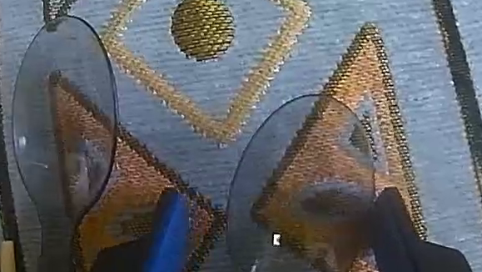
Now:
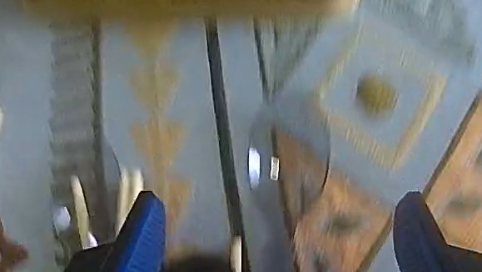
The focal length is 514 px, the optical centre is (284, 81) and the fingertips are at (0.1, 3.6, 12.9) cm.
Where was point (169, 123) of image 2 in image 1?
out of view
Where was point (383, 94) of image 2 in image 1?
[214, 27]
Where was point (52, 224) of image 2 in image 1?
out of view
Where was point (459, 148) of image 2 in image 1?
[332, 107]
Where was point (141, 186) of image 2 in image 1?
out of view
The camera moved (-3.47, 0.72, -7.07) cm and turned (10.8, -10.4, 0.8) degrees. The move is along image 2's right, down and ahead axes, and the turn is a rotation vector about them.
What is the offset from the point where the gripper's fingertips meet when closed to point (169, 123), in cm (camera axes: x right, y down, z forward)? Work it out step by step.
Same point in image 1: out of view, so can't triangulate
Depth ≈ 22.0 cm
Right of the camera = (x − centre x) × depth ÷ focal length = (169 − 284) × 22.0 ÷ 514 = -4.9 cm
Down from the camera = (y − centre y) × depth ÷ focal length = (123 − 81) × 22.0 ÷ 514 = 1.8 cm
Offset = (right, down, depth) − fingertips = (-4.9, 1.8, 22.0) − (0.1, 3.6, 12.9) = (-5.0, -1.8, 9.1) cm
Between the fingers? no
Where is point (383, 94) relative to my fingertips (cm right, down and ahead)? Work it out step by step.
Same point in image 1: (214, 27)
Lens distortion: small
Without the rotation = (214, 27) rotated by (-10.8, 10.4, -0.8) degrees = (308, 125)
Shift in x = 308 − 383 = -75 px
Pixels from centre = 308 − 284 = 24 px
Depth = (focal length × move right − pixels from centre × move ahead) ÷ shift = (514 × (-3.47) − 24 × (-7.07)) ÷ (-75) = (-1783.58 − (-169.68)) ÷ (-75) = -1613.9 ÷ (-75) = 21.5 cm
Right of the camera = (x − centre x) × depth ÷ focal length = (383 − 284) × 21.5 ÷ 514 = 4.1 cm
Down from the camera = (y − centre y) × depth ÷ focal length = (94 − 81) × 21.5 ÷ 514 = 0.5 cm
Offset = (right, down, depth) − fingertips = (4.1, 0.5, 21.5) − (0.1, 3.6, 12.9) = (4.0, -3.1, 8.6) cm
Between the fingers? no
